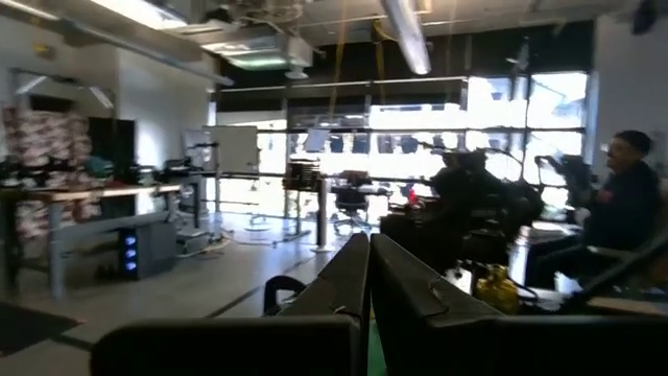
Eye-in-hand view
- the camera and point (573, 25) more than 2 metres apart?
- yes
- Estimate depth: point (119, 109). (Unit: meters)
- About 4.16 metres from the camera.
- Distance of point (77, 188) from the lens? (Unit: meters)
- Approximately 2.92 metres.
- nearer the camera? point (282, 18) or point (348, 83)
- That would be point (282, 18).
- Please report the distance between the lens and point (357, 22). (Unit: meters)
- Point (357, 22) sits about 4.26 metres away.
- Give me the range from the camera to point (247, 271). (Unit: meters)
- Close to 3.47 metres.
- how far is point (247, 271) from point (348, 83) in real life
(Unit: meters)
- It's about 2.94 metres.
